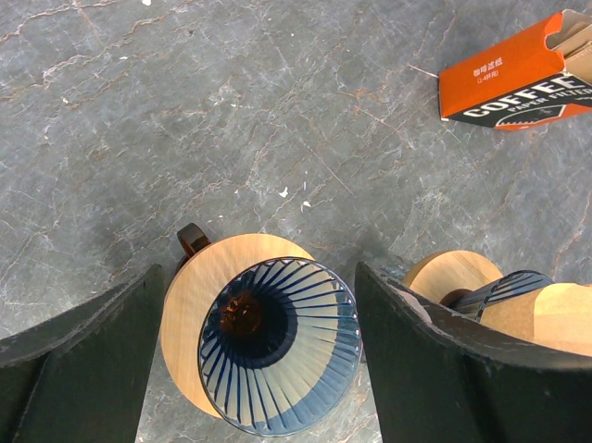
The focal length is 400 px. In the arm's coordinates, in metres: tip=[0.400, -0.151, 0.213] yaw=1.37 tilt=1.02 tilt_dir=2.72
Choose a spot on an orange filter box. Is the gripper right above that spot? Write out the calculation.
Orange filter box: at (511, 89)
Going straight down, the gripper lands at: (203, 268)
Gap right in the image ≈ 0.297 m
Gap up in the image ≈ 0.166 m
Image right, in the arm's axes = (cos(yaw), sin(yaw)) = (cos(1.37), sin(1.37)) = (0.199, 0.980)
Image up, in the arm's axes = (-sin(yaw), cos(yaw)) = (-0.980, 0.199)
Move = gap right × image right + gap up × image up = 0.297 × (0.199, 0.980) + 0.166 × (-0.980, 0.199) = (-0.104, 0.324) m
Target = tip + move = (0.400, -0.151) + (-0.104, 0.324) = (0.296, 0.173) m
Distance to move = √((-0.104)² + 0.324²) = 0.340 m
Lined up (within 0.02 m)? 0.340 ≥ 0.02, so no
